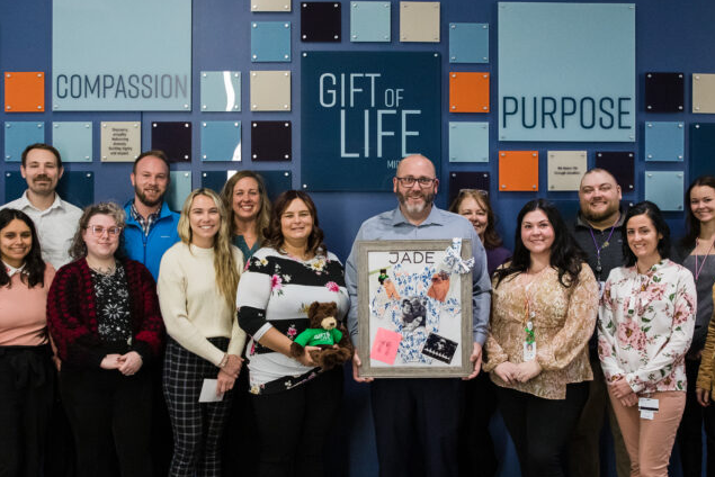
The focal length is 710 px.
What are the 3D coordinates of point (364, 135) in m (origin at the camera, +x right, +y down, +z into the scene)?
(0.03, -0.56, 3.91)

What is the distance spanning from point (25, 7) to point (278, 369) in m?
2.49

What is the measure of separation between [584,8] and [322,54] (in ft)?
4.78

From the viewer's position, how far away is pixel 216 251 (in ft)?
10.5

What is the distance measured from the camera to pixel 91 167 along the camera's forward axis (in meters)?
3.88

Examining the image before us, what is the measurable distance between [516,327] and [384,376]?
1.99ft

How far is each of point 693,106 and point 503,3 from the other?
119cm

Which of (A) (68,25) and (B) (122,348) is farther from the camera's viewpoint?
(A) (68,25)

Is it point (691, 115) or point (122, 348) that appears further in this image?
point (691, 115)

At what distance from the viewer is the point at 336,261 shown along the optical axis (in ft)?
10.5

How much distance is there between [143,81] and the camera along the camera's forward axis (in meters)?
3.90

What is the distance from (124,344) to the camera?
9.95ft

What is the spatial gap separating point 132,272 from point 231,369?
0.62 m

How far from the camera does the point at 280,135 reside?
390 cm

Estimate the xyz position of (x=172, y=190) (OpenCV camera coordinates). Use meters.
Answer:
(-0.99, -0.25, 3.84)

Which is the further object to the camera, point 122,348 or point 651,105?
point 651,105

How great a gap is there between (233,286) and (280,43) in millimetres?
1481

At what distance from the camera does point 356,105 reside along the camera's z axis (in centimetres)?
392

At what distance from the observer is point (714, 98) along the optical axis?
4052mm

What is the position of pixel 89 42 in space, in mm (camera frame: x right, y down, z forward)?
(-1453, -1060, 3901)

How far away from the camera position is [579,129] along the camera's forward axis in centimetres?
399
